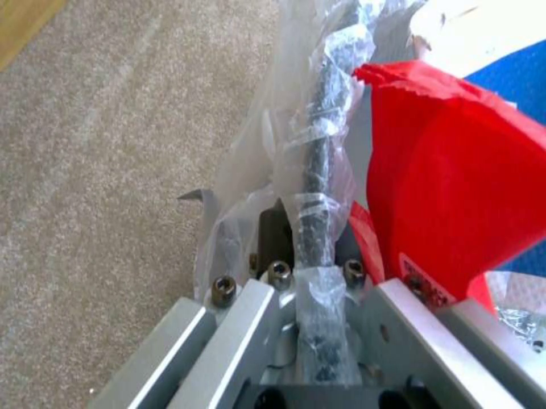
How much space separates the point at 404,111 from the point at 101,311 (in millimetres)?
307

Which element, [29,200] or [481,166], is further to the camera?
[29,200]

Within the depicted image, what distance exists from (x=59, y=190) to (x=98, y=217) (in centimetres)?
4.8

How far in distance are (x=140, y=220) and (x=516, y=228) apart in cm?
32.9

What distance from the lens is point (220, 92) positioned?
41.1cm

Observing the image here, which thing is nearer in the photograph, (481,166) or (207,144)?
(481,166)

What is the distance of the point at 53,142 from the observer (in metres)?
0.319

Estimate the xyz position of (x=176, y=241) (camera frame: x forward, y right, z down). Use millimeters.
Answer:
(324, -112, 31)

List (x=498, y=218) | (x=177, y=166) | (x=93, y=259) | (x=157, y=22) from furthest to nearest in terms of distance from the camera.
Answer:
(x=157, y=22) → (x=177, y=166) → (x=93, y=259) → (x=498, y=218)

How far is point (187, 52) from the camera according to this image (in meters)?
0.415

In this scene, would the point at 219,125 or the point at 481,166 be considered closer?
the point at 481,166

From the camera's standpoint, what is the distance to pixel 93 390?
26.1 centimetres

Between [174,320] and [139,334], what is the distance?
243mm

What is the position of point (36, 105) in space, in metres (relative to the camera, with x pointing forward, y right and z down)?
(0.326, -0.281, -0.090)

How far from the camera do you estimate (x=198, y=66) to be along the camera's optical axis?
413mm

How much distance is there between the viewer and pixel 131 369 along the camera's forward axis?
0.067 meters

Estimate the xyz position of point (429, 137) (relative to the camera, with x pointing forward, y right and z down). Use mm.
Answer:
(92, 53, -17)

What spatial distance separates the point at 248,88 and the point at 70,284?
11.80 inches

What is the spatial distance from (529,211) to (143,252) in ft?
1.052

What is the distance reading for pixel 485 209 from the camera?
8.3cm

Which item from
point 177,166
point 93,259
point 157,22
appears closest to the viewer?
point 93,259

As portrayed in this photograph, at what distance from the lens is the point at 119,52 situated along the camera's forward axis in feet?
1.251

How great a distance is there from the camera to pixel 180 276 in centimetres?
31.3
